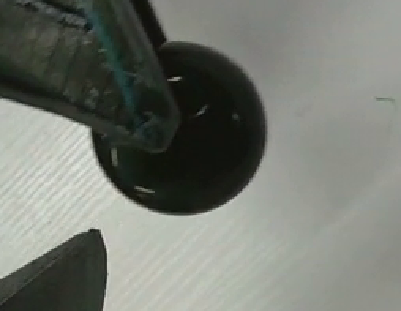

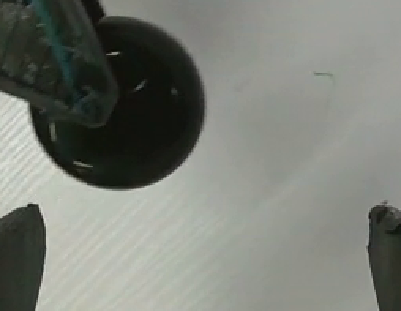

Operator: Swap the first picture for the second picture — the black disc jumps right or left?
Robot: left
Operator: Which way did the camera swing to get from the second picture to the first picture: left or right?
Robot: left
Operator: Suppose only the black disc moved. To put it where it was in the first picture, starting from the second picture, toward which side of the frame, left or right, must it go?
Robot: right
